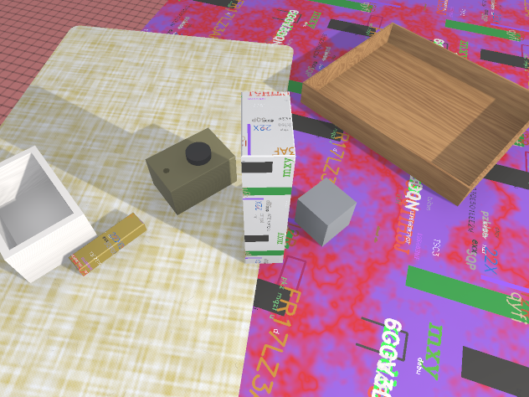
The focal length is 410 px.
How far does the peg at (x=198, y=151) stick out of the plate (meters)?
~0.008 metres
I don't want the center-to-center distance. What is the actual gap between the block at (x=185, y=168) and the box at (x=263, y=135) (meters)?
~0.037 metres
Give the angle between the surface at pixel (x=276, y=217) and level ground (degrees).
~90 degrees
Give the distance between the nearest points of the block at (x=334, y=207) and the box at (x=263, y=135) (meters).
~0.016 metres
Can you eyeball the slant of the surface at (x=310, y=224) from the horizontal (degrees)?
~90 degrees
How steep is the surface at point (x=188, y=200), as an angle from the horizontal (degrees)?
~90 degrees
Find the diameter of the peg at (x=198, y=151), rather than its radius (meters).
~0.027 metres
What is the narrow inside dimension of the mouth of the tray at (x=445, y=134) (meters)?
~0.192 metres
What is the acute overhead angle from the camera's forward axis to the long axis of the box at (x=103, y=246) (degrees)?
~43 degrees
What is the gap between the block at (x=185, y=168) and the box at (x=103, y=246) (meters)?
~0.035 metres
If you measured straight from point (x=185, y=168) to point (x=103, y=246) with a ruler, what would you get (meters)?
~0.111 metres
